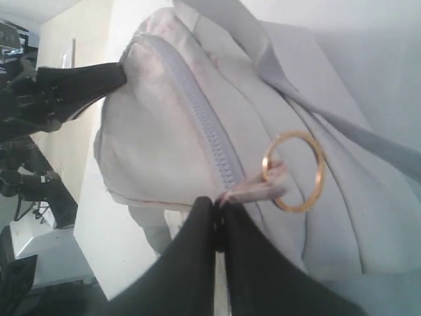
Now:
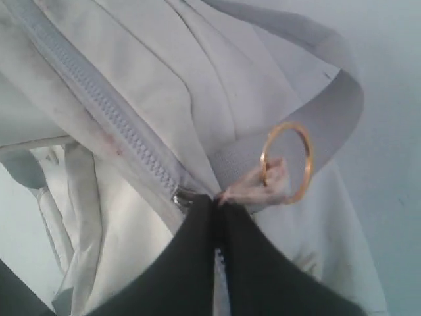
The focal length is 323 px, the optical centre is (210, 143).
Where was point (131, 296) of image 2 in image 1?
on the gripper
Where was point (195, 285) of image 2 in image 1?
on the gripper
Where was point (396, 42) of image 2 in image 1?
out of view
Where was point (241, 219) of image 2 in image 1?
on the gripper
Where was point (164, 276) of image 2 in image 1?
on the gripper
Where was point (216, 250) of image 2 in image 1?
on the gripper
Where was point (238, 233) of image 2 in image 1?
on the gripper
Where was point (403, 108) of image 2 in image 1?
out of view
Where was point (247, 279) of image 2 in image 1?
on the gripper
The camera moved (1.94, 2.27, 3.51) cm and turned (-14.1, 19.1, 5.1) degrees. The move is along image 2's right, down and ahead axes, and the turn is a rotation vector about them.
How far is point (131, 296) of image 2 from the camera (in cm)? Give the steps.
In image 1: it moves with the camera, so can't triangulate
Estimated depth ≈ 6.3 cm
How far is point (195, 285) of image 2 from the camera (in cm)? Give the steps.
In image 1: it moves with the camera, so can't triangulate
Estimated depth ≈ 6.8 cm
